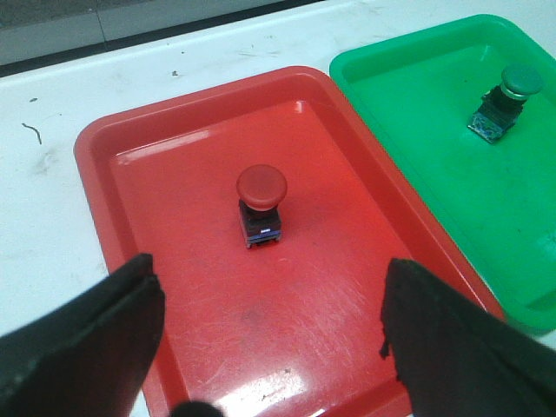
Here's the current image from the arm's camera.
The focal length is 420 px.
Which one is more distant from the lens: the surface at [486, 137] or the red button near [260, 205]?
the surface at [486, 137]
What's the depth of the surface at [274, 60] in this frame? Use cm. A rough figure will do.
51 centimeters
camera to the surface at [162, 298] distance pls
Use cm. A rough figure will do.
10 centimeters
